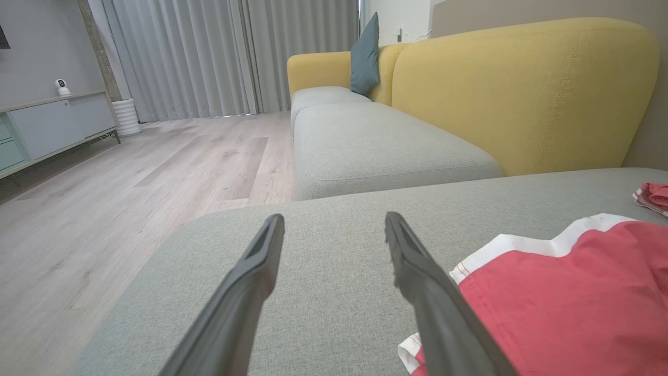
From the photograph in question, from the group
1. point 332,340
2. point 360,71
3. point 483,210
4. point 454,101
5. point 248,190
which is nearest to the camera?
point 332,340

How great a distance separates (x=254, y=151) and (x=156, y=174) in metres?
0.677

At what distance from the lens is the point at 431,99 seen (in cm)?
114.4

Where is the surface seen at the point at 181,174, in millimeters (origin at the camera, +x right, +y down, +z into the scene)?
(-990, -86, 1667)

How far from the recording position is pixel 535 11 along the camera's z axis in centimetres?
95.8

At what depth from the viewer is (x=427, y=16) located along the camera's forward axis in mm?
1729

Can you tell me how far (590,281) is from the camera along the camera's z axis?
19.9 centimetres

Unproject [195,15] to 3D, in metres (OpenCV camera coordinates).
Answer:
(-1.646, -2.066, 3.084)

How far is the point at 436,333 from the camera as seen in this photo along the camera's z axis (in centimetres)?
6.4

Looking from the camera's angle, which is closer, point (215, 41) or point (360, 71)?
point (360, 71)

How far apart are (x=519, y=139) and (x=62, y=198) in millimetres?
2220

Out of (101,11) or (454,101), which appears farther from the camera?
(101,11)

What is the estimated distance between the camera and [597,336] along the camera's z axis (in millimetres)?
160

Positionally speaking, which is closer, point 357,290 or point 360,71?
point 357,290

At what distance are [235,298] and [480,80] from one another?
99.0 cm

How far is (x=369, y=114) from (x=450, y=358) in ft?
3.958

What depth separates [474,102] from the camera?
868mm

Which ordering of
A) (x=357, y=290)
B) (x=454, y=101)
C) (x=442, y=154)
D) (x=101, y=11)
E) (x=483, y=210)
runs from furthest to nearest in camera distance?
(x=101, y=11), (x=454, y=101), (x=442, y=154), (x=483, y=210), (x=357, y=290)

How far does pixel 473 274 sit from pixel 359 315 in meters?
0.115

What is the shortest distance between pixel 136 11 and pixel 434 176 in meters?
4.009

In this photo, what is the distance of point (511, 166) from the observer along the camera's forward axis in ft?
2.396

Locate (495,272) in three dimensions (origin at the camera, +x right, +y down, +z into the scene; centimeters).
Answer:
(14.6, 7.7, 22.8)

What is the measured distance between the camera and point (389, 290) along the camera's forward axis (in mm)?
267
